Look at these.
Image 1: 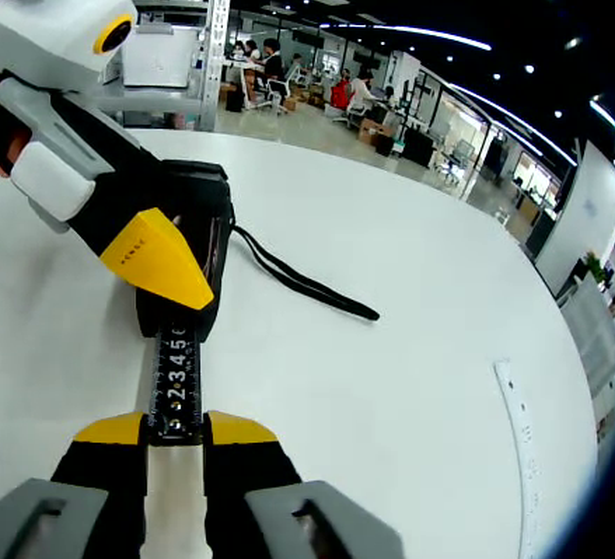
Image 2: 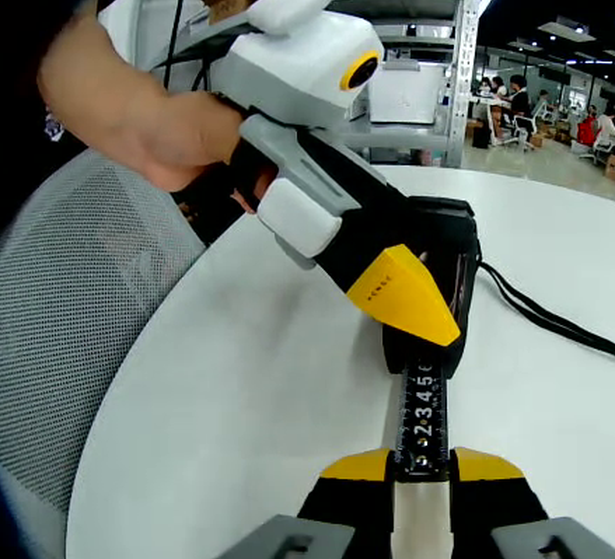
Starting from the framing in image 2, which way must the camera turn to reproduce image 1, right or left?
Right

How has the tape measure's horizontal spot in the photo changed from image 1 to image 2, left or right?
Right

